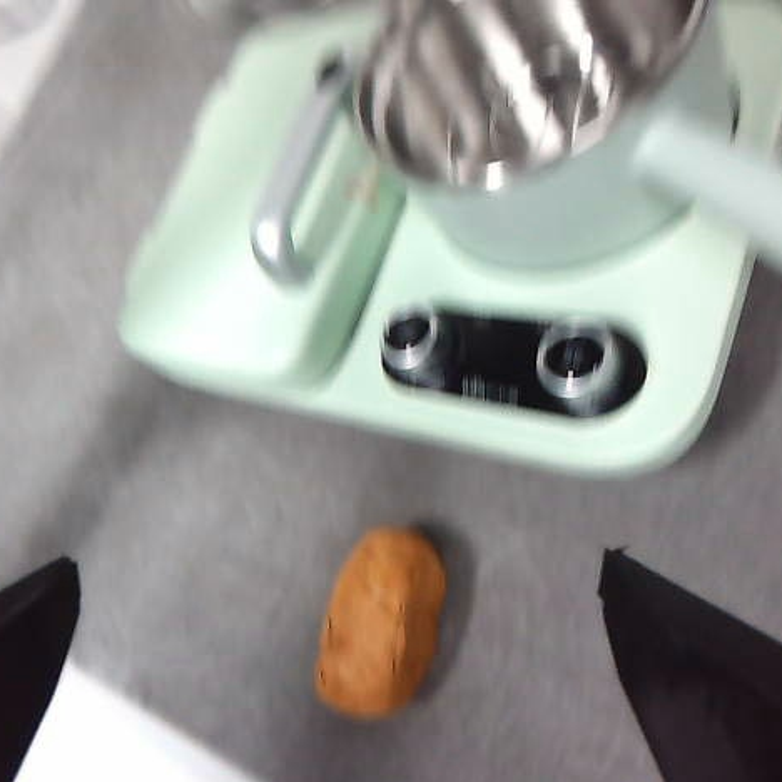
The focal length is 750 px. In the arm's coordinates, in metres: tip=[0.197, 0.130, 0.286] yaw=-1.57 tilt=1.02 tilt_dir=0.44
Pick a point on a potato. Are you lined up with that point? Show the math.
Potato: pixel (380, 625)
Where the gripper would land if lowered straight down: (702, 730)
Offset right in the image ≈ -0.122 m
Offset up in the image ≈ 0.046 m
Image right, in the arm's axes = (cos(yaw), sin(yaw)) = (cos(-1.57), sin(-1.57)) = (0.001, -1.000)
Image up, in the arm's axes = (-sin(yaw), cos(yaw)) = (1.000, 0.001)
Move = offset right · image right + offset up · image up = -0.122 · (0.001, -1.000) + 0.046 · (1.000, 0.001) = (0.046, 0.122) m
Goal = tip + move = (0.197, 0.130) + (0.046, 0.122) = (0.243, 0.252) m
Distance to move = √(0.046² + 0.122²) = 0.130 m
Lined up (within 0.02 m)? 0.130 ≥ 0.02, so no
